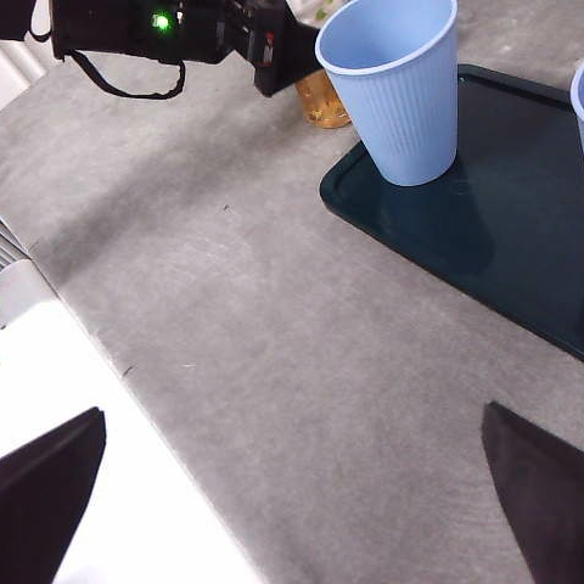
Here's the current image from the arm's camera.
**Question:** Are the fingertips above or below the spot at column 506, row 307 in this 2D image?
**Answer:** The fingertips appear below the spot at column 506, row 307 in the 2D image.

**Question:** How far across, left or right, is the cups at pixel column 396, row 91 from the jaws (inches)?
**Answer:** For the cups at pixel column 396, row 91: 2.3 inches to the right.

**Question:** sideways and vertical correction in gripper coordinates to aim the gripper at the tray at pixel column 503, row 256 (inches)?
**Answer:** The in-plane displacement from the gripper axis to the tray at pixel column 503, row 256 amounts to 4.9 inches to the right and 1.1 inches down.

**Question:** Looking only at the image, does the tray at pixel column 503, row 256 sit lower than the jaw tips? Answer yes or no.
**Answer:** No.

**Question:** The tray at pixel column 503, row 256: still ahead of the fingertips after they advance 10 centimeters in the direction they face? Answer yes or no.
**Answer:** Yes

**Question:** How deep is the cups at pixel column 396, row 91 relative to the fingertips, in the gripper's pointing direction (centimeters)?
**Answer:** Something like 22.8 centimeters.

